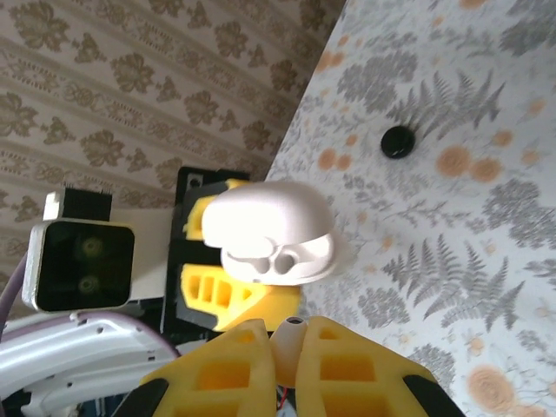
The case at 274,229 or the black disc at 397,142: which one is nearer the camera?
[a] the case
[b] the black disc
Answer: a
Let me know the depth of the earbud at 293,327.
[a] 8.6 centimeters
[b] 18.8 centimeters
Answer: a
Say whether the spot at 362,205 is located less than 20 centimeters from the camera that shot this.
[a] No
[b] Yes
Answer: a
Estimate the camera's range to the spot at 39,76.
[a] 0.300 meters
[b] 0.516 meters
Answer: b
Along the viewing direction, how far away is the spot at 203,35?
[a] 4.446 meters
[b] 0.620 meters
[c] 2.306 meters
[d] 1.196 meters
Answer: b
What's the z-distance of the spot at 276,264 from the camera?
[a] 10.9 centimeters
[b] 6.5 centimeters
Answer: a
